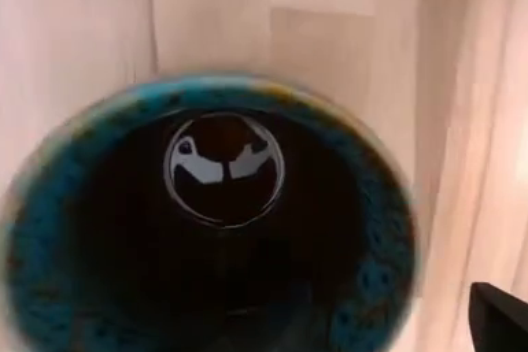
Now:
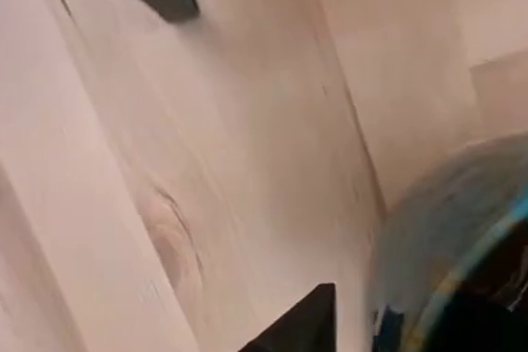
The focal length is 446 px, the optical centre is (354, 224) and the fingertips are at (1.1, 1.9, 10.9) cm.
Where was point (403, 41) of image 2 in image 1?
out of view
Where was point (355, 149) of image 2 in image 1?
[143, 41]
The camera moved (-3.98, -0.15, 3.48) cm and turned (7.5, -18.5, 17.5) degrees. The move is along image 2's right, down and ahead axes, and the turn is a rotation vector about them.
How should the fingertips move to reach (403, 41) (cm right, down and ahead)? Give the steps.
Same point in image 1: out of view, so can't triangulate
Depth by eye ≈ 16.9 cm
Right of the camera = (x − centre x) × depth / focal length = (403 − 354) × 16.9 / 446 = 1.9 cm
Down from the camera = (y − centre y) × depth / focal length = (41 − 224) × 16.9 / 446 = -6.9 cm
Offset = (right, down, depth) − fingertips = (1.9, -6.9, 16.9) − (1.1, 1.9, 10.9) = (0.8, -8.8, 6.0) cm
If I closed now, would that point be between the fingertips? no
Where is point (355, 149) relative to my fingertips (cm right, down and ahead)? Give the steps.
Same point in image 1: (143, 41)
Lens distortion: small
With the camera's turn undone = (143, 41) rotated by (-7.5, 18.5, -17.5) degrees = (273, 162)
Parallax in x = 273 − 355 = -82 px
Pixels from centre = 273 − 354 = -81 px
Depth = (focal length × move right − pixels from centre × move ahead) / parallax = (446 × (-3.98) − (-81) × 3.48) / (-82) = (-1775.08 − (-281.88)) / (-82) = -1493.2 / (-82) = 18.2 cm
Right of the camera = (x − centre x) × depth / focal length = (355 − 354) × 18.2 / 446 = 0.0 cm
Down from the camera = (y − centre y) × depth / focal length = (149 − 224) × 18.2 / 446 = -3.1 cm
Offset = (right, down, depth) − fingertips = (0.0, -3.1, 18.2) − (1.1, 1.9, 10.9) = (-1.1, -5.0, 7.3) cm
If I closed now, would that point be between the fingertips? no
